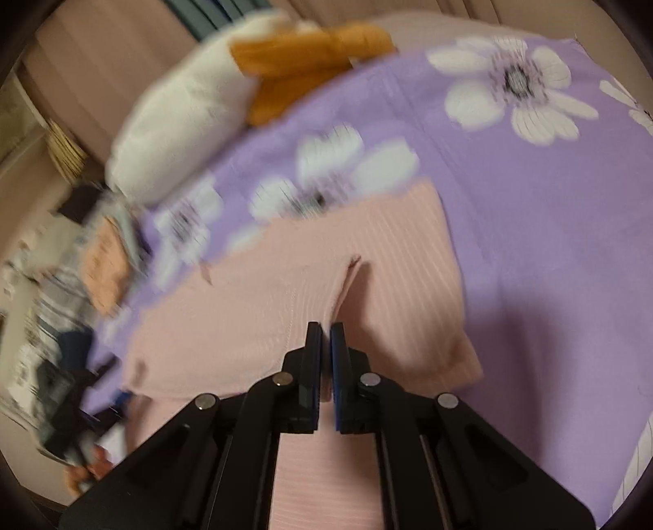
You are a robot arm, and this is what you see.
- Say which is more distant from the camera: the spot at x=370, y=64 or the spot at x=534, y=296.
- the spot at x=370, y=64
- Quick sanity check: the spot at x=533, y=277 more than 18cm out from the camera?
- no
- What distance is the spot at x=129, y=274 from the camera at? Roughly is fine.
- approximately 43cm
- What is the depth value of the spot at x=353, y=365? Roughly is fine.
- approximately 9cm
